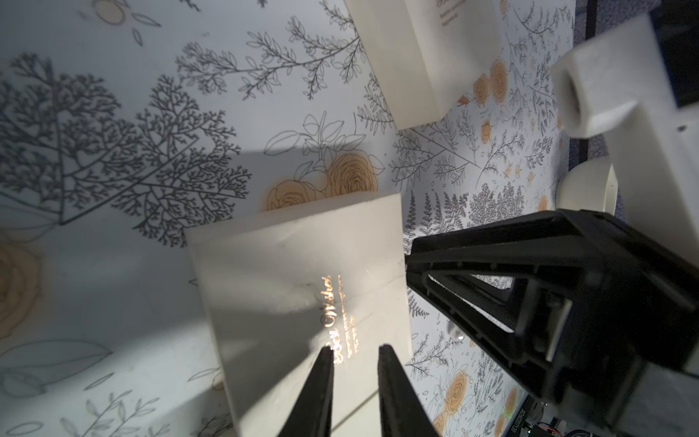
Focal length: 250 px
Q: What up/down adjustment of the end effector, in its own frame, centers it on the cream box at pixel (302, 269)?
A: 2.9cm up
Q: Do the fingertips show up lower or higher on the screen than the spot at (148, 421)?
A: higher
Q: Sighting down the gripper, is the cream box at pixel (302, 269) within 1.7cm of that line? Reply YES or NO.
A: NO
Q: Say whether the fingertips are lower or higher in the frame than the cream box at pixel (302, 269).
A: lower
